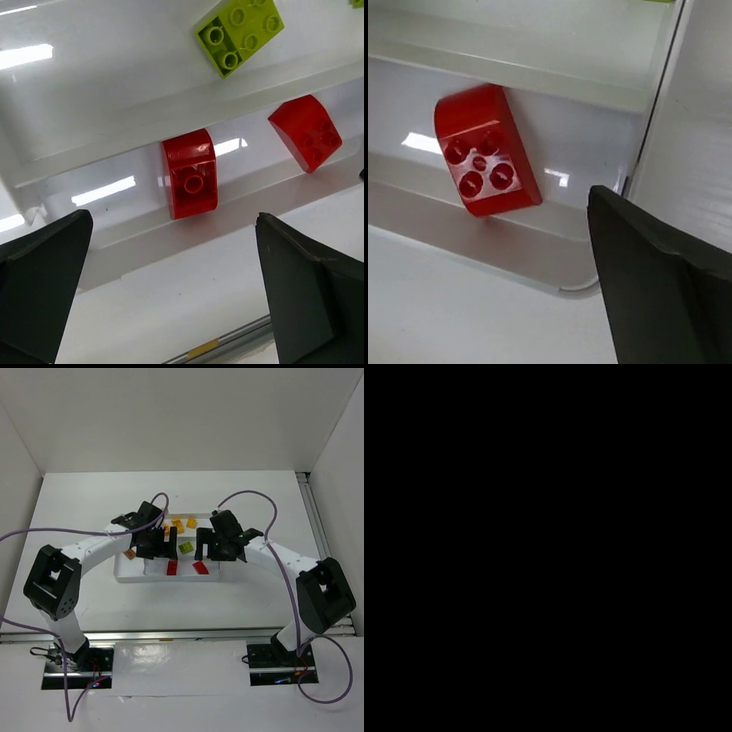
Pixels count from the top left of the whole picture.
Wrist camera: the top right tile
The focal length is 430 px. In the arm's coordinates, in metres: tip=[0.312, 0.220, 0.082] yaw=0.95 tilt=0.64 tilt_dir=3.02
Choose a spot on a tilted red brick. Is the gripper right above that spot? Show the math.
Tilted red brick: pixel (486, 150)
Where the gripper would land: (508, 155)
Error right in the image ≈ -0.009 m
Error up in the image ≈ 0.001 m
Image right, in the arm's axes = (cos(yaw), sin(yaw)) = (cos(0.95), sin(0.95)) = (0.582, 0.813)
Image up, in the arm's axes = (-sin(yaw), cos(yaw)) = (-0.813, 0.582)
Move = error right * image right + error up * image up = -0.009 * (0.582, 0.813) + 0.001 * (-0.813, 0.582) = (-0.006, -0.007) m
Target = tip + move = (0.312, 0.220) + (-0.006, -0.007) = (0.306, 0.213) m
Length of the move = sqrt((-0.006)^2 + (-0.007)^2) = 0.009 m
Lined up (within 0.02 m)? 0.009 < 0.02, so yes
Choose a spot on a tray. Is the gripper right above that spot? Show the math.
Tray: pixel (458, 60)
Where the gripper would land: (508, 155)
Error right in the image ≈ -0.028 m
Error up in the image ≈ 0.038 m
Image right, in the arm's axes = (cos(yaw), sin(yaw)) = (cos(0.95), sin(0.95)) = (0.582, 0.813)
Image up, in the arm's axes = (-sin(yaw), cos(yaw)) = (-0.813, 0.582)
Move = error right * image right + error up * image up = -0.028 * (0.582, 0.813) + 0.038 * (-0.813, 0.582) = (-0.047, -0.001) m
Target = tip + move = (0.312, 0.220) + (-0.047, -0.001) = (0.265, 0.219) m
Length of the move = sqrt((-0.047)^2 + (-0.001)^2) = 0.047 m
Lined up (within 0.02 m)? 0.047 >= 0.02, so no
